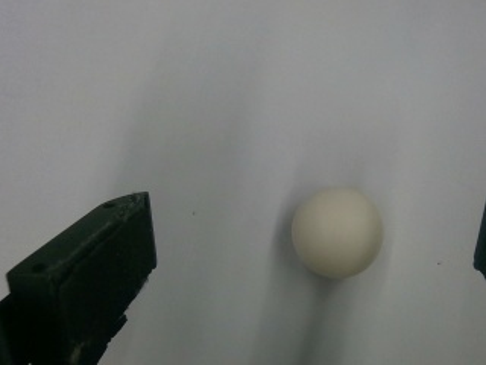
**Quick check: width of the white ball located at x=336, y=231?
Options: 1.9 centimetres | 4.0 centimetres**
4.0 centimetres

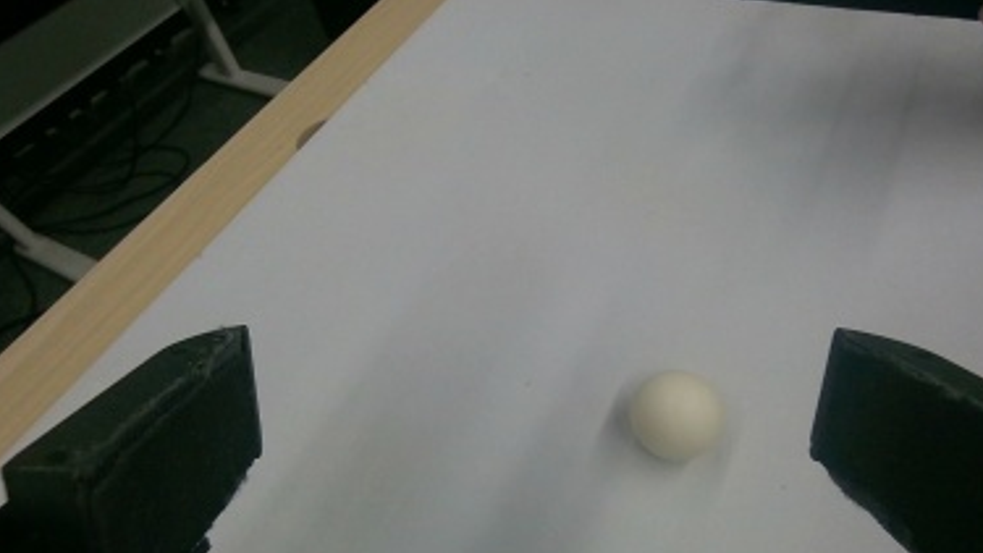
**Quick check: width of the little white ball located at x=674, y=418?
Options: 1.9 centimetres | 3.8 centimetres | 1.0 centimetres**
3.8 centimetres

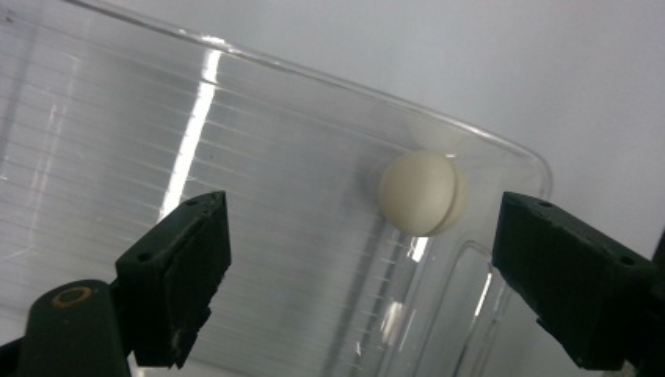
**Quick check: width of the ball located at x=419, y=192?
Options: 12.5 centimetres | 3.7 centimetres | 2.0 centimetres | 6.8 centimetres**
3.7 centimetres

